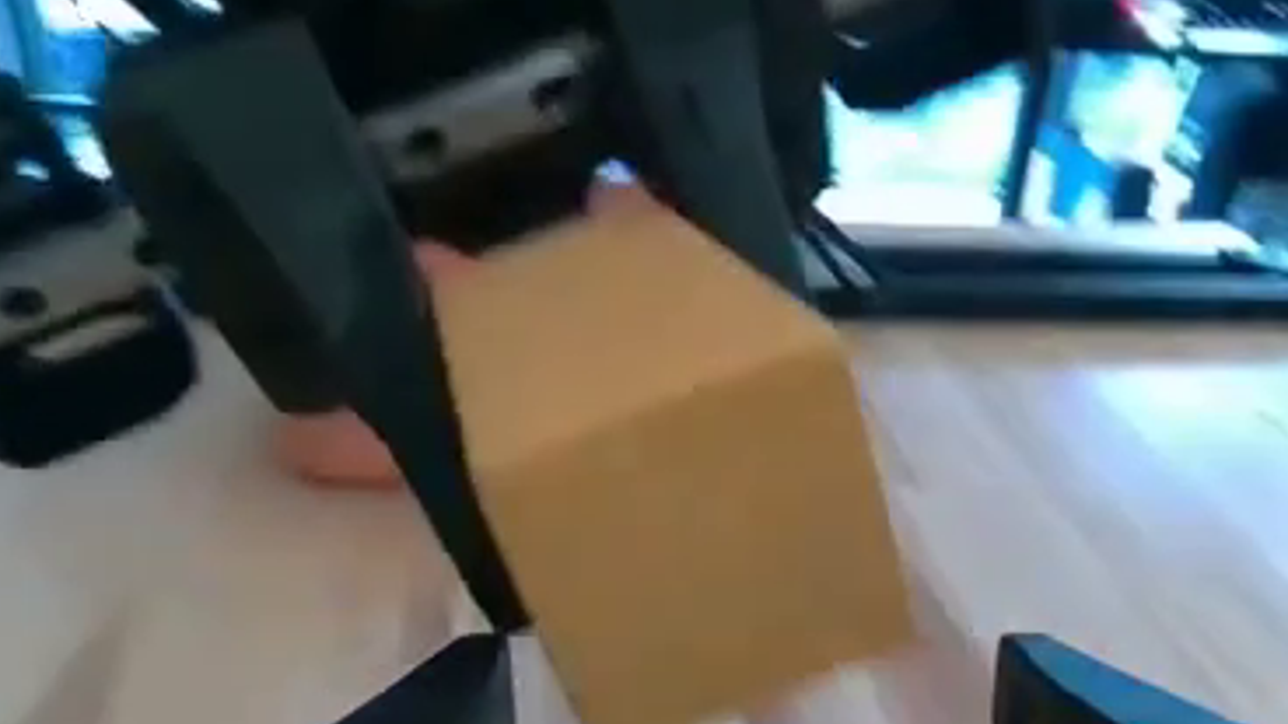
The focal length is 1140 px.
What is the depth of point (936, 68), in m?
0.19
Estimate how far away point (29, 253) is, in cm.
15.6
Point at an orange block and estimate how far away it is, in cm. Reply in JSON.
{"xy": [673, 466], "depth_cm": 8.4}
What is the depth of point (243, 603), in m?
0.38
